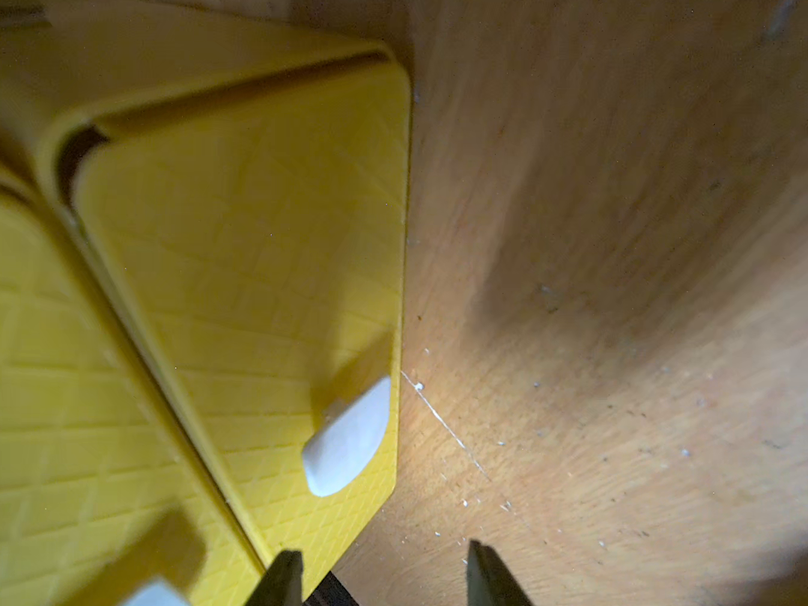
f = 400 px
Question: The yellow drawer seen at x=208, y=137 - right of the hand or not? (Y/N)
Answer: N

